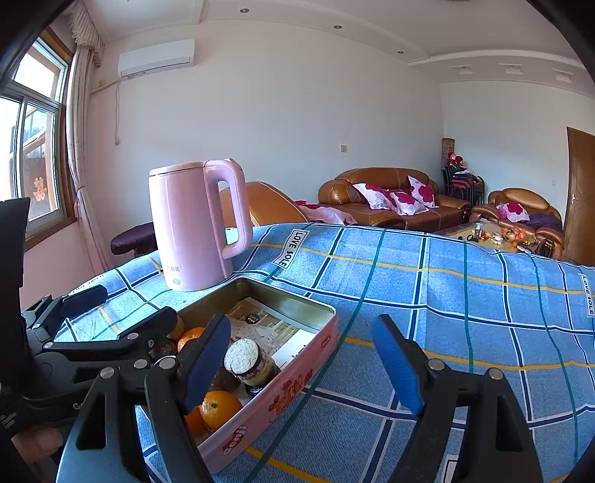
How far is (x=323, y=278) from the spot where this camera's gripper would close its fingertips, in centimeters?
23.4

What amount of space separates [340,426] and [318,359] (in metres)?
0.070

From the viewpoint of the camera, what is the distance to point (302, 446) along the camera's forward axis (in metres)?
0.132

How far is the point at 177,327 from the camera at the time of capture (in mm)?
209

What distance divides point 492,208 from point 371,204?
2.030m

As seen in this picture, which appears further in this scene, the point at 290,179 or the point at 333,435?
the point at 290,179

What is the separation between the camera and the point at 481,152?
2748mm

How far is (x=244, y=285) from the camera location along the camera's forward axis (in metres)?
0.306

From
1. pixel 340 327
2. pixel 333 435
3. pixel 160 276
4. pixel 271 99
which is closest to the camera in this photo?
pixel 333 435

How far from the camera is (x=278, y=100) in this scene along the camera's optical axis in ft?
6.686

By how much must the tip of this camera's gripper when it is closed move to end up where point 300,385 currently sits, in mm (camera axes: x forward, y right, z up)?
(52, -1, -79)

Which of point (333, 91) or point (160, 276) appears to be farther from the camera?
point (333, 91)

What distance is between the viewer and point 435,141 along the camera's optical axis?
3247 millimetres

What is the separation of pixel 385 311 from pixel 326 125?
264.2cm

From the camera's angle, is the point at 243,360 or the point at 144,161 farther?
the point at 144,161

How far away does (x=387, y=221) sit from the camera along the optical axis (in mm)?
1920

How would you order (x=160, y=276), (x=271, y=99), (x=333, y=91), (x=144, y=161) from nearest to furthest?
1. (x=160, y=276)
2. (x=144, y=161)
3. (x=271, y=99)
4. (x=333, y=91)

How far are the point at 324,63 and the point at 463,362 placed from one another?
10.250ft

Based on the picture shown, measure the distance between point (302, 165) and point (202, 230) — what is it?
2.281 meters

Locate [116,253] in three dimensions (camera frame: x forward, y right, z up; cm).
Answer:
(135.2, -143.2, 1.5)

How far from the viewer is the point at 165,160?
69.43 inches

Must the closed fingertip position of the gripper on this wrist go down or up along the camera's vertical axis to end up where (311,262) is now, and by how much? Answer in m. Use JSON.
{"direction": "up", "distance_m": 0.026}

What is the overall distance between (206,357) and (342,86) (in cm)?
313.9

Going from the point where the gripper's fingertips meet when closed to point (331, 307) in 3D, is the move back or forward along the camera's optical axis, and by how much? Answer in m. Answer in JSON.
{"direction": "forward", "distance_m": 0.099}

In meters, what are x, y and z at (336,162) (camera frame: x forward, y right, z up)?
(2.574, 0.435, 1.122)

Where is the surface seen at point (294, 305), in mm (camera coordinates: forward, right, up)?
(264, -7, -59)

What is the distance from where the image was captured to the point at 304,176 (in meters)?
2.458
